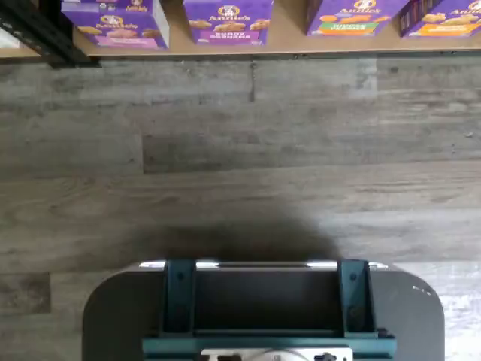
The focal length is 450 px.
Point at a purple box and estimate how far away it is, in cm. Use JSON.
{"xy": [110, 22], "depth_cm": 73.6}
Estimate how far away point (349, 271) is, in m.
0.61
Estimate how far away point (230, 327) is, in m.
0.64
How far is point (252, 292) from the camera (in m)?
0.64
